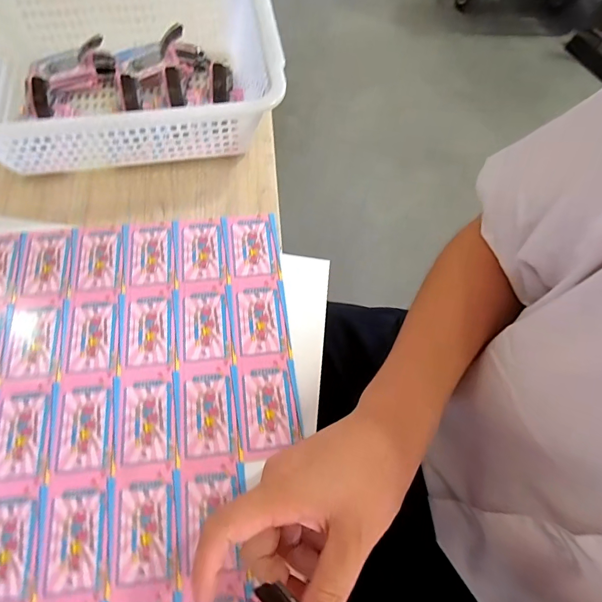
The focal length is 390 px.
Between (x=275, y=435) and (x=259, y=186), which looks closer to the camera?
(x=275, y=435)

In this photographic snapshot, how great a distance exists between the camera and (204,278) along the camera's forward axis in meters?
0.40

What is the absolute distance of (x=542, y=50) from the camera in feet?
5.72

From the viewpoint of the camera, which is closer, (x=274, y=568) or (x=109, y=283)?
(x=274, y=568)

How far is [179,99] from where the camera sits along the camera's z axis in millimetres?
438

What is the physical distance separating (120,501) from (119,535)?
0.02 metres

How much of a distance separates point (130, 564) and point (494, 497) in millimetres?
300

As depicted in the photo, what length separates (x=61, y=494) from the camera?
314 mm

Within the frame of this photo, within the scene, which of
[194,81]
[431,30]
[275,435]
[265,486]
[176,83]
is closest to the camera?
[265,486]

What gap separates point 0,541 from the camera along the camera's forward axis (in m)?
0.30

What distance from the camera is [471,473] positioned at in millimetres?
369

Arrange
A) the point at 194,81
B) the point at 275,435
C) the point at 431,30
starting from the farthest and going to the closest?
1. the point at 431,30
2. the point at 194,81
3. the point at 275,435

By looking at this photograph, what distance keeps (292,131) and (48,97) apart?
1107 mm

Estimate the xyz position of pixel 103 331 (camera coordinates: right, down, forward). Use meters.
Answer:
(-0.197, 0.029, 0.368)

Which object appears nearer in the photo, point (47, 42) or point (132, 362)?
point (132, 362)

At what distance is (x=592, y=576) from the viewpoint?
0.879 feet

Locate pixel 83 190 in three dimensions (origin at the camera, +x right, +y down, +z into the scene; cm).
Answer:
(-25.4, -12.9, 42.2)

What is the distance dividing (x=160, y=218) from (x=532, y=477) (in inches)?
16.25

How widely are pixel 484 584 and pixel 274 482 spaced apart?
27.6 centimetres

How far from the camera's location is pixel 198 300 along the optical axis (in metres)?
0.39

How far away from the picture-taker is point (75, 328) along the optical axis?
36.6 centimetres

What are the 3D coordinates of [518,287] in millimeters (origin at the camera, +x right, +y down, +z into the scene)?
(187, -13, 353)

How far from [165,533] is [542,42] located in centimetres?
233.5
